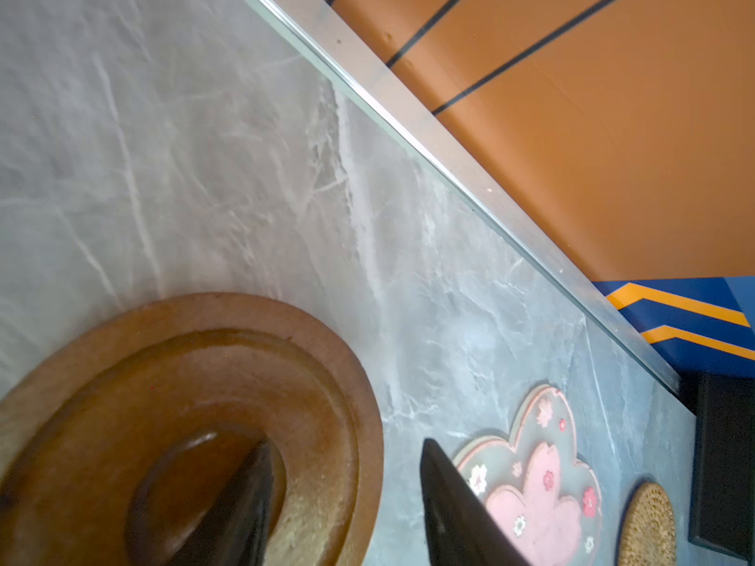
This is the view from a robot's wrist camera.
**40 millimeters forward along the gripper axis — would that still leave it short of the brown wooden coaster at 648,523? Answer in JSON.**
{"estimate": true}

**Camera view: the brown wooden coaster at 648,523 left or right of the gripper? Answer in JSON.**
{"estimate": "right"}

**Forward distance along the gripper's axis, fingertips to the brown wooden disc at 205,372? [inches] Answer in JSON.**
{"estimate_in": 0.2}

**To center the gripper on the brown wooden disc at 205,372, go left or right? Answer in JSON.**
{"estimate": "left"}

